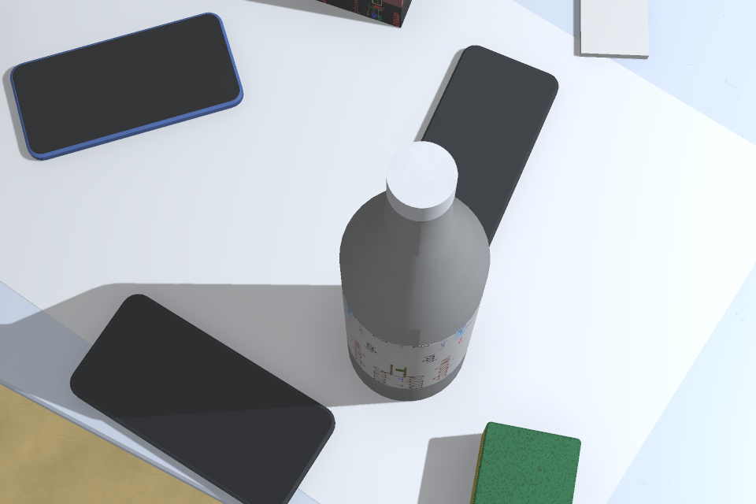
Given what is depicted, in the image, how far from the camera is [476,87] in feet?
2.864

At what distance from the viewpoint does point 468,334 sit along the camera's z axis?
0.717m

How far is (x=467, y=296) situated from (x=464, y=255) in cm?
2.7

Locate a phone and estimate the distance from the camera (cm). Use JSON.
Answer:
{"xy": [125, 86], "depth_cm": 87.3}

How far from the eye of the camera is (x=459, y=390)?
81.9 centimetres

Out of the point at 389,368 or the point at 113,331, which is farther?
the point at 113,331

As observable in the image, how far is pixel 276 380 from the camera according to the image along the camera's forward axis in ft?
2.666

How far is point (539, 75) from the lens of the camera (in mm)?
875

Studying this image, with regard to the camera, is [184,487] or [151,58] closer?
[151,58]

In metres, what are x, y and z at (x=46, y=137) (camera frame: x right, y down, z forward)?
(-0.221, -0.076, 0.862)

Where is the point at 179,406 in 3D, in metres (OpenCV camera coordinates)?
(-0.124, 0.097, 0.808)

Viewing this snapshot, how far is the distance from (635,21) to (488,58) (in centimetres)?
10.6

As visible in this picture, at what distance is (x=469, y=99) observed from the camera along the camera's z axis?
87.0cm

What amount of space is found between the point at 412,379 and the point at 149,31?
316 mm

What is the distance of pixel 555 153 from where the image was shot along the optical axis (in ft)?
2.846

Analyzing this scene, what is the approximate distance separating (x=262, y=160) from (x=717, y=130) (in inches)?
12.07

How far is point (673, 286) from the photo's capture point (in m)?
0.839

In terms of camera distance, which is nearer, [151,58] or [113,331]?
[113,331]
